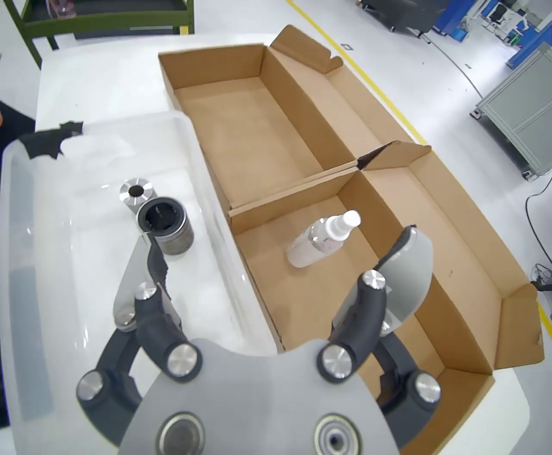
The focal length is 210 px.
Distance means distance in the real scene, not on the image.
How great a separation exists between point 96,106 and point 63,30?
0.75m

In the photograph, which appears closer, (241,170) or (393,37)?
(241,170)

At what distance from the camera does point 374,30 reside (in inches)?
92.12

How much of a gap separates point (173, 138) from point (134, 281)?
0.807 ft

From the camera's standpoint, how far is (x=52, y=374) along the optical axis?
0.646 ft

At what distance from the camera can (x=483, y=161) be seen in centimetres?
158.5

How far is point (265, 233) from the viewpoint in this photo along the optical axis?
31.2 cm

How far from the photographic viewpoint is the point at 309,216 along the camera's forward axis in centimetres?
33.6

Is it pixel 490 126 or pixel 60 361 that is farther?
pixel 490 126

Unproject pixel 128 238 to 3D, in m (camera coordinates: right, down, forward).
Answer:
(-0.188, 0.030, 0.273)

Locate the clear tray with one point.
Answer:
[190,129]

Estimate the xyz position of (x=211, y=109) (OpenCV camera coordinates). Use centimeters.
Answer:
(-11.2, -20.6, 39.4)

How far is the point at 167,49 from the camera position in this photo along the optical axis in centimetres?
45.3

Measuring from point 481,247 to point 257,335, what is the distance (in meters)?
0.46

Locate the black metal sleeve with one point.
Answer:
[164,229]

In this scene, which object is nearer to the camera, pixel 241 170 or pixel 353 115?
pixel 241 170

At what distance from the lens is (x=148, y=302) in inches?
3.04

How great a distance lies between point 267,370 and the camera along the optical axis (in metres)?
0.06

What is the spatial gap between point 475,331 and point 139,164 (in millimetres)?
507
